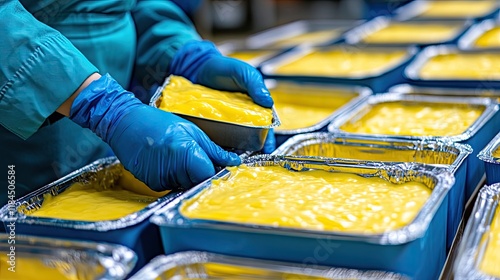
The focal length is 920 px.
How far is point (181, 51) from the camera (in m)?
1.259
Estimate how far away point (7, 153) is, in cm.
112.4
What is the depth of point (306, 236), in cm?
84.6
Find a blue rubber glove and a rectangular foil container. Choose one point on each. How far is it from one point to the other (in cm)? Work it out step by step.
Blue rubber glove: at (148, 137), depth ≈ 97.1 cm
Rectangular foil container: at (391, 154), depth ≈ 113.2 cm
Offset in the image plane ≈ 28.1 cm
Depth offset = 113.2 − 97.1 = 16.1 cm
Total distance = √(offset in the image plane² + depth offset²) = √(28.1² + 16.1²) = 32.4 cm
